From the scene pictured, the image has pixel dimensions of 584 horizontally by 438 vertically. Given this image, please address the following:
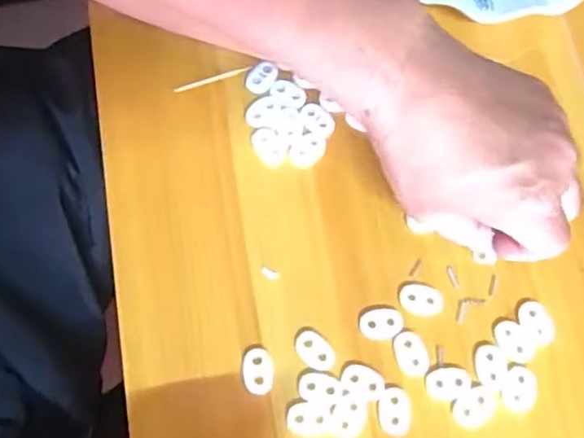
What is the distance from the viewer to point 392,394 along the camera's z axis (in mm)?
348

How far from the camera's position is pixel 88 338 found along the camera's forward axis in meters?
0.438

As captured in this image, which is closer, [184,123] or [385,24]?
[385,24]

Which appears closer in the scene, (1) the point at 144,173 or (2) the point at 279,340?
(2) the point at 279,340

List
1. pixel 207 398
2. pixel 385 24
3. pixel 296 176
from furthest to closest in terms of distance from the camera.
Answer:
pixel 296 176, pixel 207 398, pixel 385 24

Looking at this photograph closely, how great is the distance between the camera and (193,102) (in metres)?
0.397

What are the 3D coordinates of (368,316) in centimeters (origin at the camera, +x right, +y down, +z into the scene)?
(4.2, 5.3, 35.9)

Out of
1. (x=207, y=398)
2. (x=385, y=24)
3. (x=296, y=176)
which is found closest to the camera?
(x=385, y=24)

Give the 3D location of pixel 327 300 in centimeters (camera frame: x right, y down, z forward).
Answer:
(1.9, 4.5, 36.2)

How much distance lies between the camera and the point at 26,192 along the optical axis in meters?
0.431

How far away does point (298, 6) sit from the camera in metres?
0.287

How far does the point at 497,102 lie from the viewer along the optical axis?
30.1 cm

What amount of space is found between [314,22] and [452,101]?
2.76 inches

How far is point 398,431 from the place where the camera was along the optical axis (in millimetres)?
342

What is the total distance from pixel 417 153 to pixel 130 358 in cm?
18.5

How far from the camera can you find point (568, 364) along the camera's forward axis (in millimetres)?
358

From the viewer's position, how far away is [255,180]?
38.3cm

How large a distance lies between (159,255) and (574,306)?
0.233 metres

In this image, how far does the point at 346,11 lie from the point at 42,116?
0.257m

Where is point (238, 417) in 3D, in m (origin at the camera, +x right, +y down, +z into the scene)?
(-0.028, 0.103, 0.339)

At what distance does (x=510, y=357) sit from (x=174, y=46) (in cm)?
26.9

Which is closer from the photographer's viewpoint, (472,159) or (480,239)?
(472,159)

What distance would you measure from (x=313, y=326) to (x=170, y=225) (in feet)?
0.331
